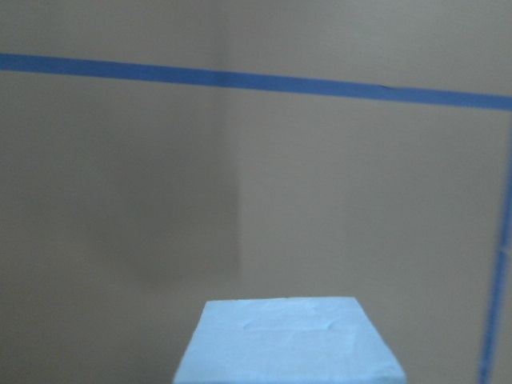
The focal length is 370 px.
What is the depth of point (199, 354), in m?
0.134
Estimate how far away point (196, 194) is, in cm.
22.4
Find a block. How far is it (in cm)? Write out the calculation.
Location: (294, 340)
Endpoints: (191, 340), (382, 340)
Span in pixels = 382 - 191 = 191 px
True span ~ 7.4 cm
Depth = focal length * true span / span in pixels = 370 * 7.4 / 191 = 14.3 cm
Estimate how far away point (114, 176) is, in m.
0.220
